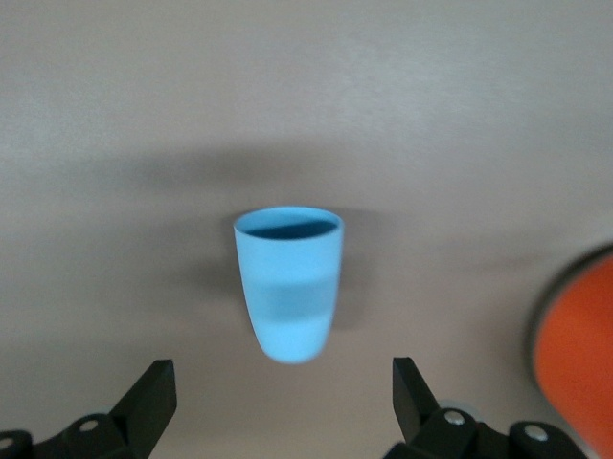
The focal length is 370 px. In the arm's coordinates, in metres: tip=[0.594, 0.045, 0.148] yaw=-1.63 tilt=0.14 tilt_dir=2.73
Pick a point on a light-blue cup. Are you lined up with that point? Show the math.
Light-blue cup: pixel (288, 246)
Going straight down, the gripper lands at: (296, 295)
Gap right in the image: about -0.003 m
Gap up in the image: about 0.034 m
Image right, in the arm's axes = (cos(yaw), sin(yaw)) = (cos(-1.63), sin(-1.63)) = (-0.059, -0.998)
Image up, in the arm's axes = (-sin(yaw), cos(yaw)) = (0.998, -0.059)
Move = gap right * image right + gap up * image up = -0.003 * (-0.059, -0.998) + 0.034 * (0.998, -0.059) = (0.034, 0.001) m
New position = tip + move = (0.594, 0.045) + (0.034, 0.001) = (0.628, 0.046) m
Distance to move = sqrt(0.034^2 + 0.001^2) = 0.034 m
Lined up (within 0.02 m)? 0.034 >= 0.02, so no
